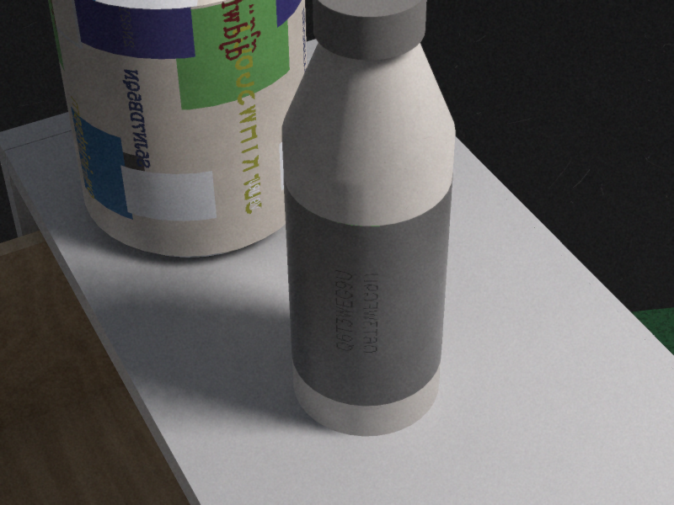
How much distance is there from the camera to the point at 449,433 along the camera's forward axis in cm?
42.3

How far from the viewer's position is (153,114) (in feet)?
1.43

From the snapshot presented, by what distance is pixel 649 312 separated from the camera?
83.6 centimetres

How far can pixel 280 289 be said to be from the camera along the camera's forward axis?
0.47 meters

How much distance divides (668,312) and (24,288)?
44.3 cm

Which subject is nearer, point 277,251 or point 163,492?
point 277,251

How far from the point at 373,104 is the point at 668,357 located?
0.17m

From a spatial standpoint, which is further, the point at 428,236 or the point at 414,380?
the point at 414,380

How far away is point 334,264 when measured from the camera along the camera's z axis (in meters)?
0.37

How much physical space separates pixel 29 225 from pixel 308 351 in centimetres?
20.7

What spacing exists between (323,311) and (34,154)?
0.20m

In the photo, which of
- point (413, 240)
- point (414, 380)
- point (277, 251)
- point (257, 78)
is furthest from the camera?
point (277, 251)

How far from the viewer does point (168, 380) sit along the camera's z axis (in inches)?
17.39

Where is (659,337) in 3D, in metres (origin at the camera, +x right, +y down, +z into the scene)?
(0.204, 0.054, 0.820)

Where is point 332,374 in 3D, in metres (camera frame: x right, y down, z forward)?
(-0.001, 0.038, 0.406)

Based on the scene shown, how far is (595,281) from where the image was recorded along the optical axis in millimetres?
476

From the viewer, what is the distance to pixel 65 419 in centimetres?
61.5

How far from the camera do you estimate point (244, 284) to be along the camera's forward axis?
1.563 ft

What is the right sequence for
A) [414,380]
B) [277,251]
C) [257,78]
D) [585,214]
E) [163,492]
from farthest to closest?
[585,214] > [163,492] > [277,251] > [257,78] > [414,380]

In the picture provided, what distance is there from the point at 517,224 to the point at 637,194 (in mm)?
515

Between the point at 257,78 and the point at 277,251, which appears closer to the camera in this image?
the point at 257,78

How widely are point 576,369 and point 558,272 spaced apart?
49 millimetres

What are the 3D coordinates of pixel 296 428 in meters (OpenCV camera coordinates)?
(-0.013, 0.058, 0.425)
